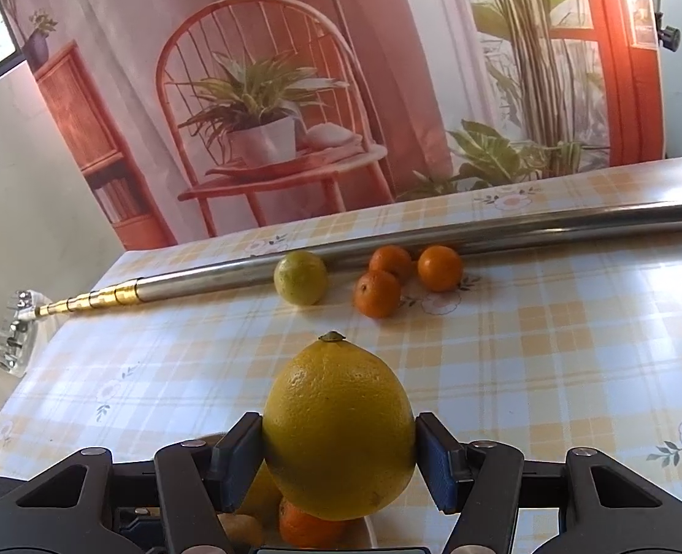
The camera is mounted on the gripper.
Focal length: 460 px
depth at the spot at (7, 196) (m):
1.095
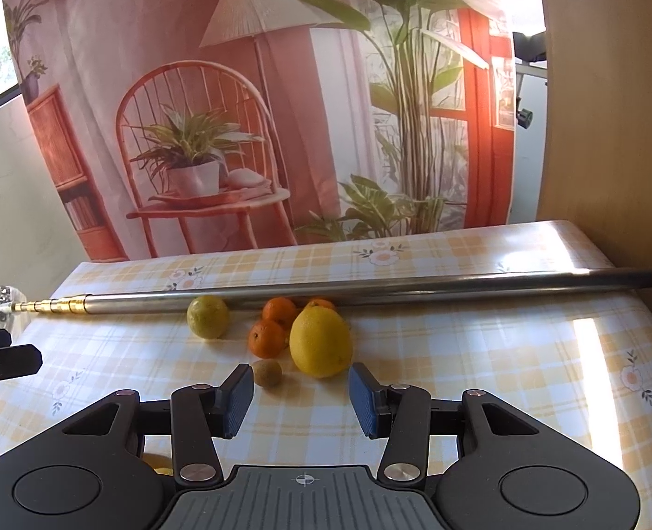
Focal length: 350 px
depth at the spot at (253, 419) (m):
0.275
